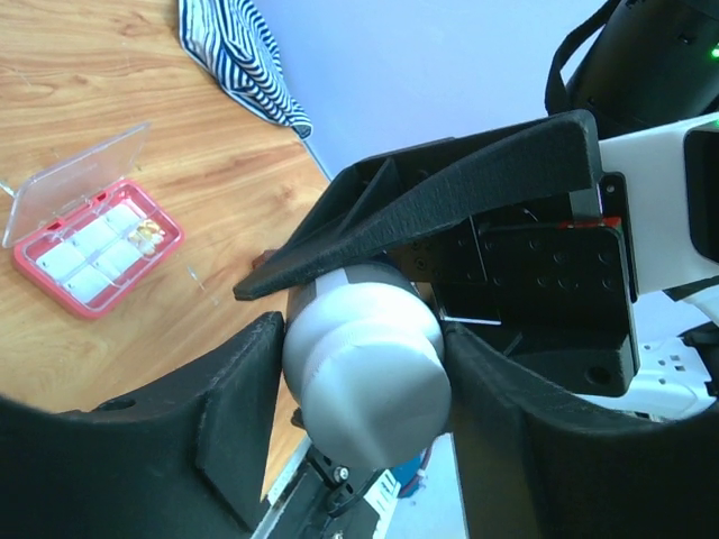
Q1. am i right that the point at (283, 54) is further from camera than the point at (593, 250)
1) Yes
2) No
A1. 1) Yes

Q2. quick check: the point at (369, 400) or the point at (135, 325) closer to cam?
1) the point at (369, 400)
2) the point at (135, 325)
A2. 1) the point at (369, 400)

Q3. I'm trying to figure out if the point at (317, 412) or the point at (600, 54) is closer to the camera. Which?
1) the point at (317, 412)
2) the point at (600, 54)
A3. 1) the point at (317, 412)

